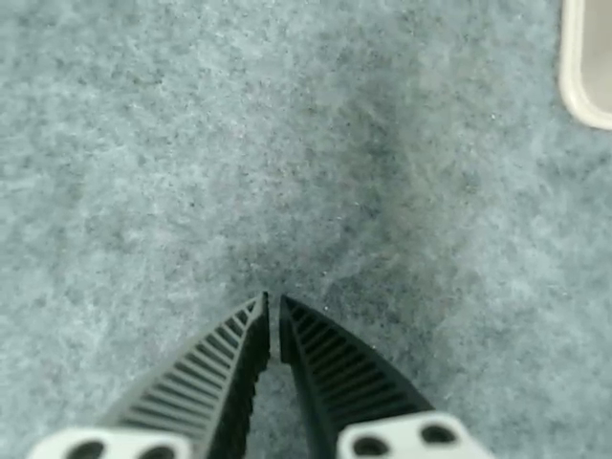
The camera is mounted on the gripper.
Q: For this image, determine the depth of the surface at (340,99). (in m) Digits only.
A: 0.167
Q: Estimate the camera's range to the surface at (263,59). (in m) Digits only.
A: 0.162
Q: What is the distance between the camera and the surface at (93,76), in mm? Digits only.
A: 153
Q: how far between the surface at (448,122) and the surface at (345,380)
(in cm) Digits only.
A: 12.0
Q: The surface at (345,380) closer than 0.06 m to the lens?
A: no
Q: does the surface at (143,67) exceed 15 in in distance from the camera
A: no
